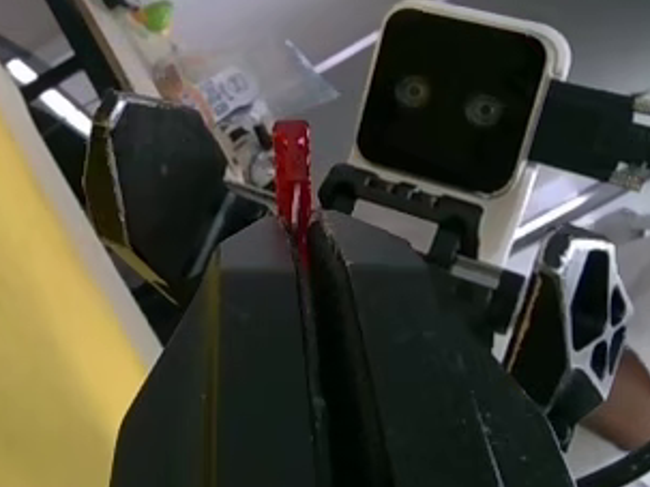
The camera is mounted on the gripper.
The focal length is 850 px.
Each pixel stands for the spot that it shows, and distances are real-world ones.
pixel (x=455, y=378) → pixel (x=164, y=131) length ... 0.124 m.
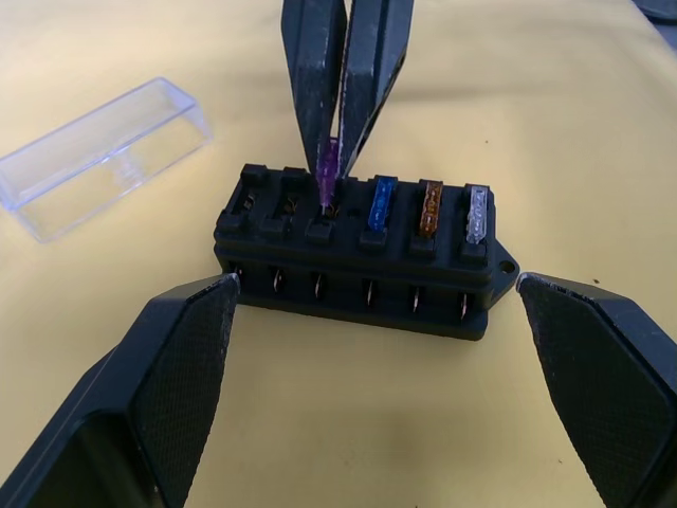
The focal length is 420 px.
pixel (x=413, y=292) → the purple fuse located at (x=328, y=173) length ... 0.049 m.
